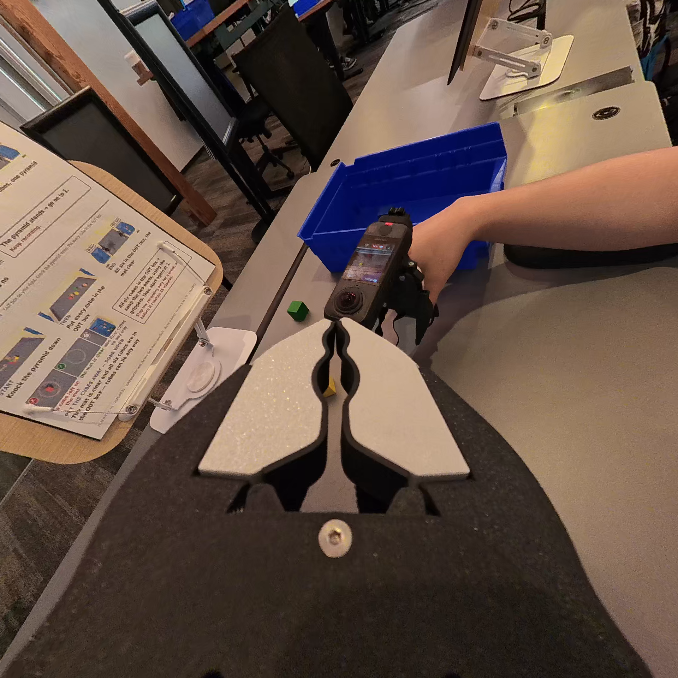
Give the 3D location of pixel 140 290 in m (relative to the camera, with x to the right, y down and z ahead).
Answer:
(-0.273, -0.067, 0.392)

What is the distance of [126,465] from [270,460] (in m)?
0.61

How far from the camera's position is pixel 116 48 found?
12.103 feet

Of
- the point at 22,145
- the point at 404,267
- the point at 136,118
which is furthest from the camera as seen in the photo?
the point at 136,118

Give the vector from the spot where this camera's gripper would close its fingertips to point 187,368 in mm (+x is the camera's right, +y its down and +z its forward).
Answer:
(-304, 67, 429)

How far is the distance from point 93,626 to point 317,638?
0.03 m

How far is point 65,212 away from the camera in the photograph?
1.152ft

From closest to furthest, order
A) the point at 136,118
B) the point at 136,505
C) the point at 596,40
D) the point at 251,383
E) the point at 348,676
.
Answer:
the point at 348,676 → the point at 136,505 → the point at 251,383 → the point at 596,40 → the point at 136,118

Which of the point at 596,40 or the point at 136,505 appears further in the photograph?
the point at 596,40

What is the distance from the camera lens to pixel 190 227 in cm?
314.9

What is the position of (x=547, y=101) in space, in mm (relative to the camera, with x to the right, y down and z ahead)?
(448, -511, 612)

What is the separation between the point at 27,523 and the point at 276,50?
276.3cm

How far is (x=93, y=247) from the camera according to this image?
36.5 cm

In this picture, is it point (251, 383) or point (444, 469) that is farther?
point (251, 383)

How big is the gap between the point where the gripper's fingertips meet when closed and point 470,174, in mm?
497

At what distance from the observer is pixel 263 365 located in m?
0.10

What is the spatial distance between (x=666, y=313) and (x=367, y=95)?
1.22 m

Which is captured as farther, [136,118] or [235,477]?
[136,118]

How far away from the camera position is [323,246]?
1.605 feet

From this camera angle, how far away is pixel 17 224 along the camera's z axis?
323 mm

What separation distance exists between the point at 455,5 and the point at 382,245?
5.557ft

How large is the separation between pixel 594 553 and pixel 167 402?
0.59m

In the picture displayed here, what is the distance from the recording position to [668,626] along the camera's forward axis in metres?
0.20

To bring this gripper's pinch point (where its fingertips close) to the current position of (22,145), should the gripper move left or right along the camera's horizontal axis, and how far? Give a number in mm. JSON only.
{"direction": "left", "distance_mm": 376}

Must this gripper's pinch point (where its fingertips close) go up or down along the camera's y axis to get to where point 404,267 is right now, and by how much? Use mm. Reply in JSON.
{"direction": "up", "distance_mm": 61}

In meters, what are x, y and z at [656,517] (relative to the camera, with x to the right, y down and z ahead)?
(0.253, 0.142, 0.227)

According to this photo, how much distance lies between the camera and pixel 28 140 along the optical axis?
34.3 cm
